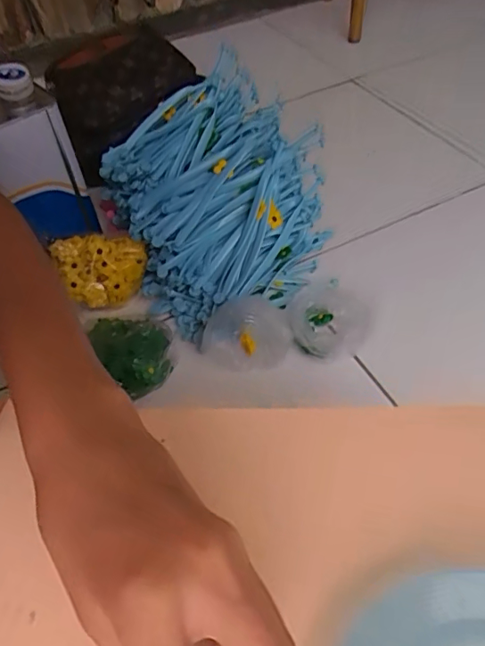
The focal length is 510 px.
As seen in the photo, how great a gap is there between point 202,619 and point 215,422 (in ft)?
0.452

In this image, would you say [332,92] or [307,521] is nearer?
[307,521]

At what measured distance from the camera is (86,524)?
17.4cm

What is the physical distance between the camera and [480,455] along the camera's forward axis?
265 mm

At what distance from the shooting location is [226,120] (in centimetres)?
65.4

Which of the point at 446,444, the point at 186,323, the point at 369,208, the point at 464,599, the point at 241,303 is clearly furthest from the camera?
the point at 369,208

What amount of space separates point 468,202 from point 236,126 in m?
0.370

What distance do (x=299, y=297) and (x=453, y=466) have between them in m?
0.330

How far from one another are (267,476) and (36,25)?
106.2 cm

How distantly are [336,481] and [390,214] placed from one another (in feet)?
1.730

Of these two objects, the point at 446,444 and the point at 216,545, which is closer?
the point at 216,545

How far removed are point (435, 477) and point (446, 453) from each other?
15mm

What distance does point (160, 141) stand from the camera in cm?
64.7

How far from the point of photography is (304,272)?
0.672m

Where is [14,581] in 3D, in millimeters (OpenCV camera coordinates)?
(-102, 116, 227)

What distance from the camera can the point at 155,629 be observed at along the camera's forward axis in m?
0.150

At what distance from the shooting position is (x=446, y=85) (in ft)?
3.395

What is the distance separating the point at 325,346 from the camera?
564 mm

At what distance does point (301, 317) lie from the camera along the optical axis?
59.1cm

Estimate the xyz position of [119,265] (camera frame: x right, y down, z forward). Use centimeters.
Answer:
(-15.3, -7.1, 63.1)

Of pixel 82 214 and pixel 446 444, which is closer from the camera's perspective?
pixel 446 444

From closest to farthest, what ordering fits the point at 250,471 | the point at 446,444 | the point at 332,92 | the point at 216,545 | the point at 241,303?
1. the point at 216,545
2. the point at 446,444
3. the point at 250,471
4. the point at 241,303
5. the point at 332,92

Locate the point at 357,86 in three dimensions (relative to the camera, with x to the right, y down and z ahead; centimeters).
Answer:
(22.0, -45.1, 97.5)
